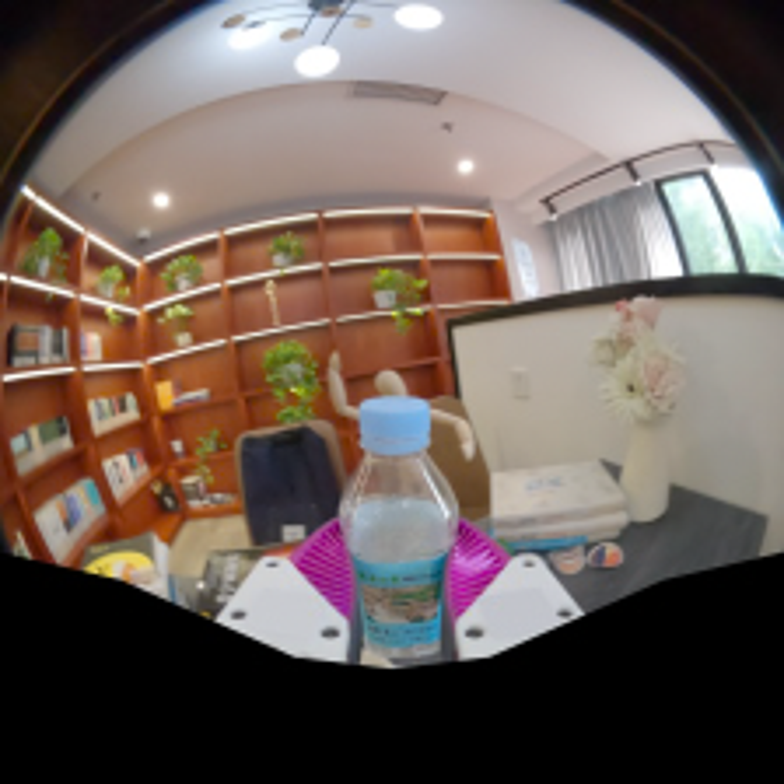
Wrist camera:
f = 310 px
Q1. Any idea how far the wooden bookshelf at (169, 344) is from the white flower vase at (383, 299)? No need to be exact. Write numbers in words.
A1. One thousand eight hundred fifty-seven millimetres

